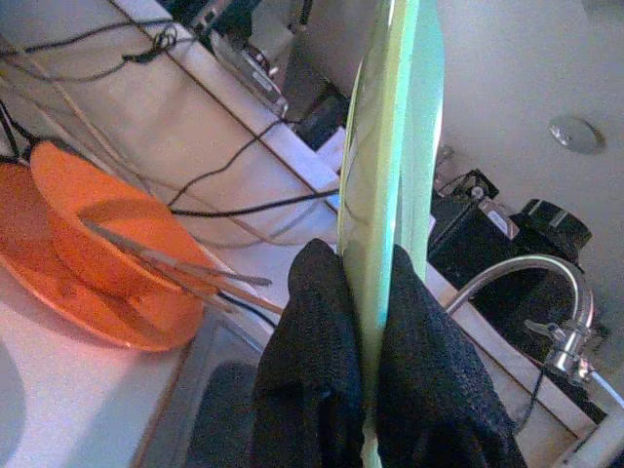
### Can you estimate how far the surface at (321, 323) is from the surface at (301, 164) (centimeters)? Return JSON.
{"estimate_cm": 46.2}

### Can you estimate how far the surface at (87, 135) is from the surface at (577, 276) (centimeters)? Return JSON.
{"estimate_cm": 58.8}

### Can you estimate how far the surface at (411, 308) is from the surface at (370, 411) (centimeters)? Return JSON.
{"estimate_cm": 2.0}

